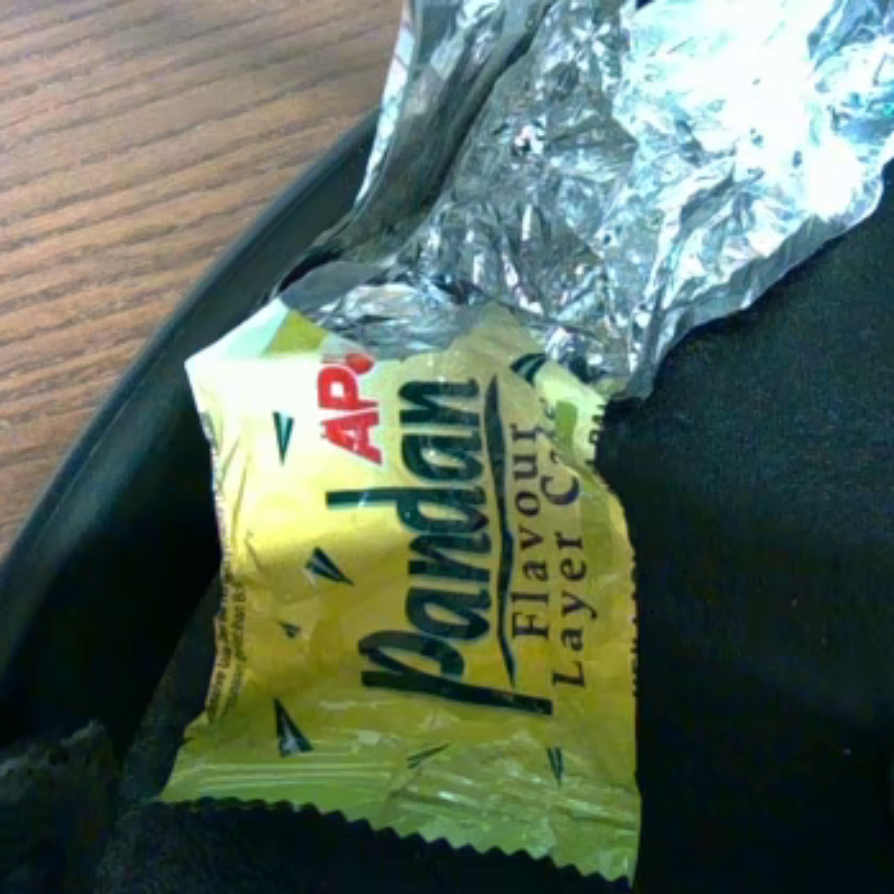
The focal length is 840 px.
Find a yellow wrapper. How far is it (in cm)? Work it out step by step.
Location: (418, 703)
Endpoints: (399, 831), (427, 355)
Apparent size = √((427 - 399)² + (831 - 355)²) = 477 px
Actual size ≈ 4.9 cm
Depth = focal length × actual size / apparent size = 840 × 4.9 / 477 = 8.6 cm
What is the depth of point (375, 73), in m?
0.137
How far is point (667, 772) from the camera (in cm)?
10.2
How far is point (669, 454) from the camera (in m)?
0.112
